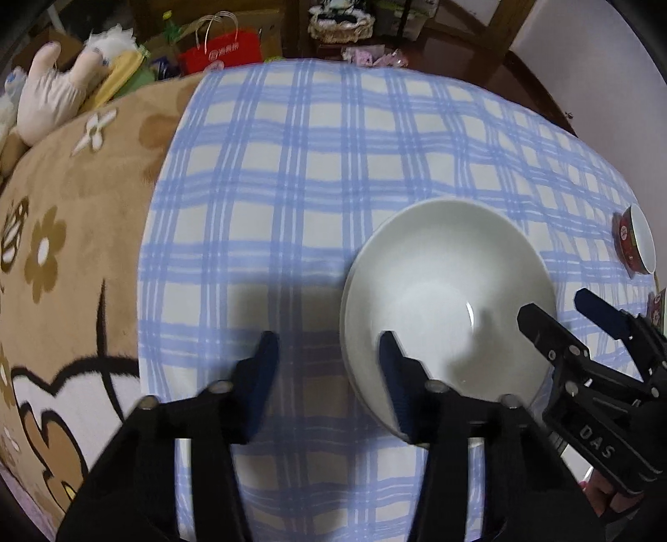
- In this image, is point <364, 229> over 10 inches away from the camera?
- no
- what is distance of point <318, 151> to the camera
Tell me briefly.
- Maybe 7.7 inches.
- Could you estimate how far point <470, 358> is from the camera? Tell me briefly.
- Roughly 6.2 inches.
- Checking: how far is point <364, 229> from point <318, 151>? Tell me briefly.
- Roughly 3.1 inches.
